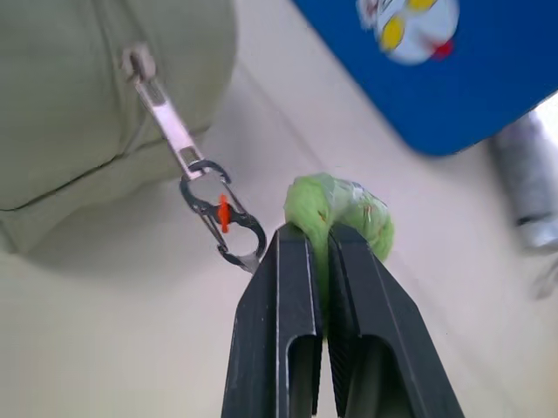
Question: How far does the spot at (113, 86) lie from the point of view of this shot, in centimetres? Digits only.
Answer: 12.5

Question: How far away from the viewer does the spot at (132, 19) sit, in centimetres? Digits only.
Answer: 12.1

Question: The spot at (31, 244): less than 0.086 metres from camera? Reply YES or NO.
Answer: NO

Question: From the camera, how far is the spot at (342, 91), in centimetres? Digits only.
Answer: 32.2

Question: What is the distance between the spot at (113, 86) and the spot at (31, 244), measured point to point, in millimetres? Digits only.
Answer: 88

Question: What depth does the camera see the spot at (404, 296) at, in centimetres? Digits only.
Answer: 6.5

